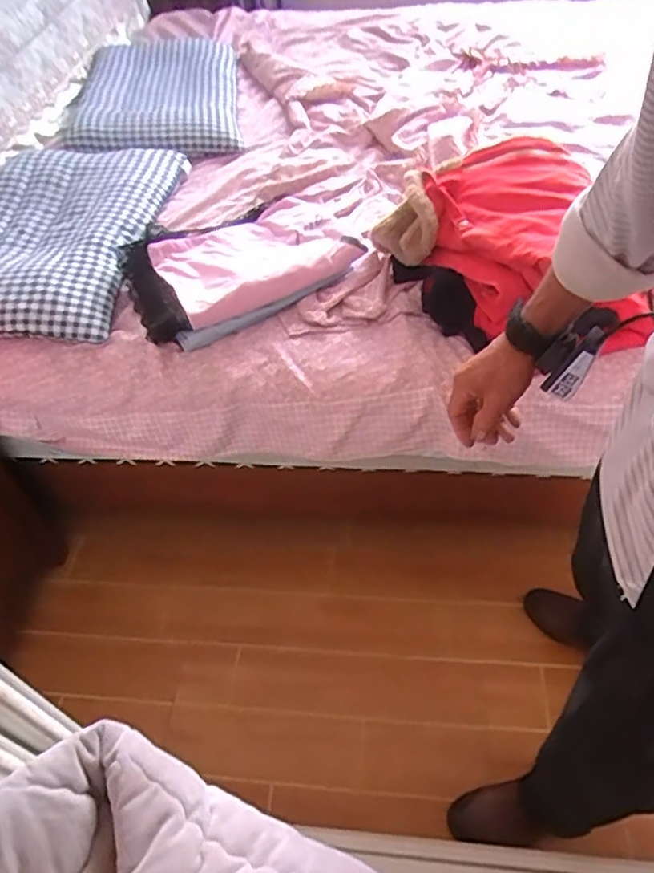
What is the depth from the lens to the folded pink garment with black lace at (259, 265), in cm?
113.1
